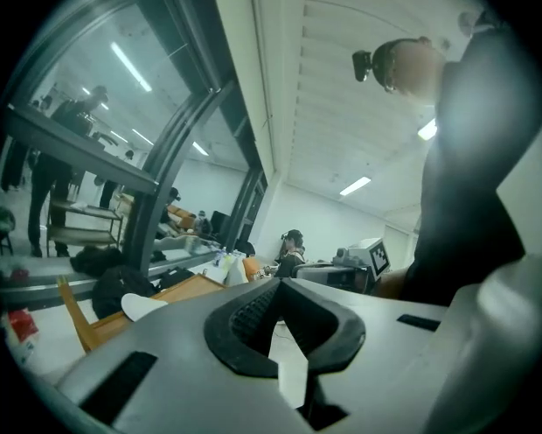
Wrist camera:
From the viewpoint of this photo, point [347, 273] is 21 centimetres away.
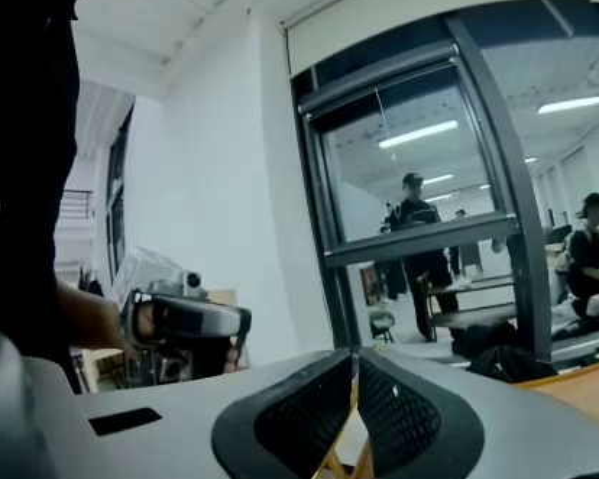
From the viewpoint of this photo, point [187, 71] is 147 centimetres away.
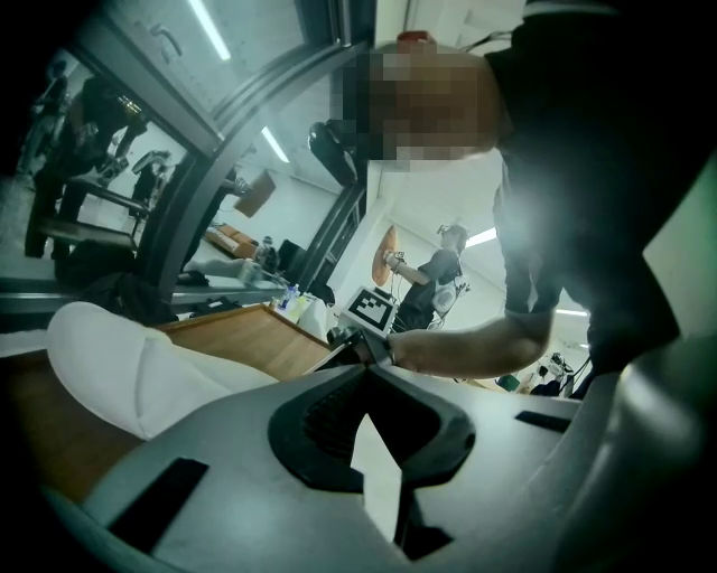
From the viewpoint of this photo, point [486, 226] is 251 centimetres away.
